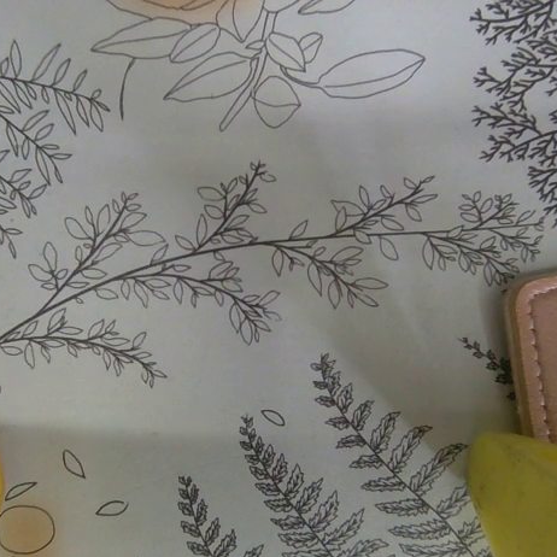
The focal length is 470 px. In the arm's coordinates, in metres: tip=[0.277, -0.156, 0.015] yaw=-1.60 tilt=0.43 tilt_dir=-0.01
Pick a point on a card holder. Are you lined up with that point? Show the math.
Card holder: at (553, 312)
Going straight down, the gripper lands at: (233, 457)
Error right in the image ~ 0.061 m
Error up in the image ~ 0.029 m
Image right, in the arm's axes = (cos(yaw), sin(yaw)) = (cos(-1.60), sin(-1.60)) = (-0.029, -1.000)
Image up, in the arm's axes = (-sin(yaw), cos(yaw)) = (1.000, -0.029)
Move = error right * image right + error up * image up = 0.061 * (-0.029, -1.000) + 0.029 * (1.000, -0.029) = (0.027, -0.062) m
Goal = tip + move = (0.277, -0.156) + (0.027, -0.062) = (0.304, -0.218) m
Length of the move = sqrt(0.027**2 + (-0.062)**2) = 0.068 m
Lined up (within 0.02 m)? 0.068 >= 0.02, so no
